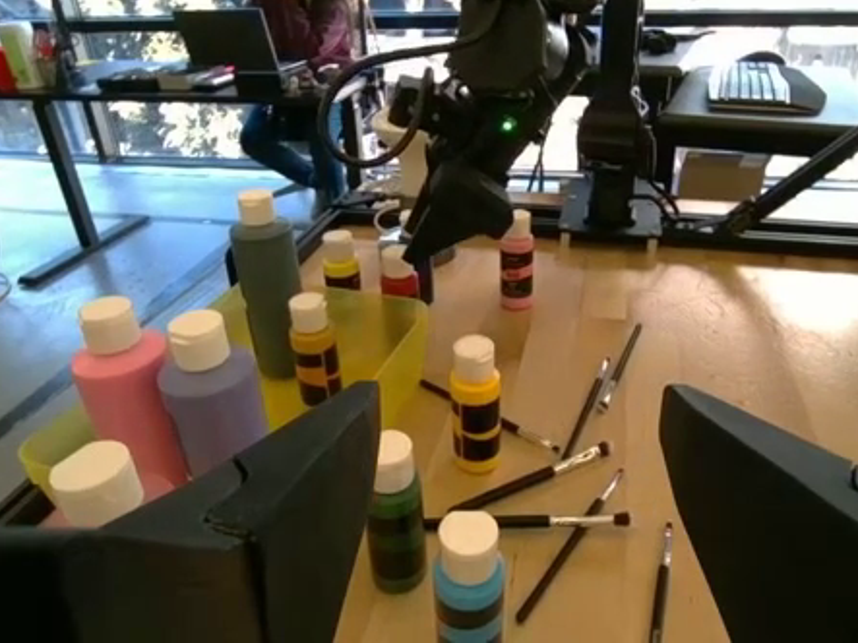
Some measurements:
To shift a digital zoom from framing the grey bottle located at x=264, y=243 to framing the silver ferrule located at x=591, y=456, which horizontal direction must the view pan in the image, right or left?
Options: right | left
right
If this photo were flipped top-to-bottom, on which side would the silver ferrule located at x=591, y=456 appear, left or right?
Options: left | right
right
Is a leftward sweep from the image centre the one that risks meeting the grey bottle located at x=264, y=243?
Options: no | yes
yes
